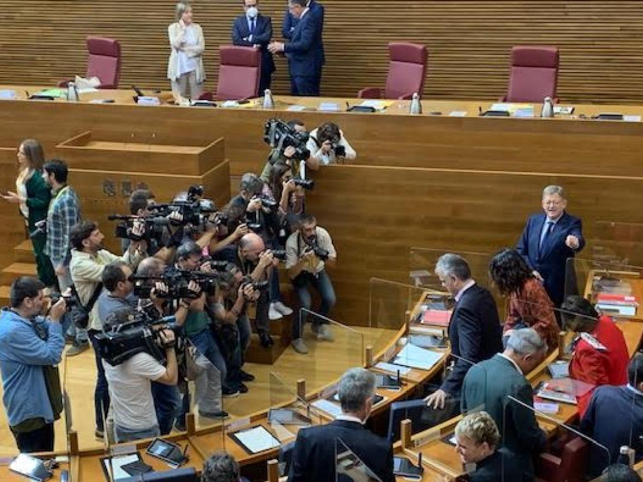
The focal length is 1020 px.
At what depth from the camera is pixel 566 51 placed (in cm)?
1043

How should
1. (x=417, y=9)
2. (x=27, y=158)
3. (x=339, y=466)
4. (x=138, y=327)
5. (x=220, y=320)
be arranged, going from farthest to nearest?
(x=417, y=9)
(x=27, y=158)
(x=220, y=320)
(x=138, y=327)
(x=339, y=466)

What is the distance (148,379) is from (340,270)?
3.49 m

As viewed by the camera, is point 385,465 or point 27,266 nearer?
point 385,465

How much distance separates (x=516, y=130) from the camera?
8053 mm

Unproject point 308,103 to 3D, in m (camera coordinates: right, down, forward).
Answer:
(-0.12, -1.22, 9.06)

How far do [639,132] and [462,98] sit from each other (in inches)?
131

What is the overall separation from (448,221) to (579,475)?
3.33 metres

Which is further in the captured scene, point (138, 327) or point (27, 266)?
point (27, 266)

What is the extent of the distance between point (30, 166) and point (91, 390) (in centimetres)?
180

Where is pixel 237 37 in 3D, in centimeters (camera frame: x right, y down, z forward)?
(-84, -205, 1027)

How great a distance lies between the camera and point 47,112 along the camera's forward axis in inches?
348

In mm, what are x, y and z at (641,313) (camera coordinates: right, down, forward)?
(2024, 458, 6497)

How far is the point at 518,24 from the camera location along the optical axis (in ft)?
34.4

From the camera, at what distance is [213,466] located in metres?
3.74

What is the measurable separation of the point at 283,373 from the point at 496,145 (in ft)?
8.46

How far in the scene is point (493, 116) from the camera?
811cm

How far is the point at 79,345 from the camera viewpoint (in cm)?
743

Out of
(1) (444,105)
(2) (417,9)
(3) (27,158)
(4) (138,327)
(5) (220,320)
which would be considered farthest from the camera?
(2) (417,9)

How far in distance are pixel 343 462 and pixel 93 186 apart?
15.2ft

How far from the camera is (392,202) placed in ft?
25.8

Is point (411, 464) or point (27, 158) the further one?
point (27, 158)

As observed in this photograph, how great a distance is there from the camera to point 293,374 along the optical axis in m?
7.07
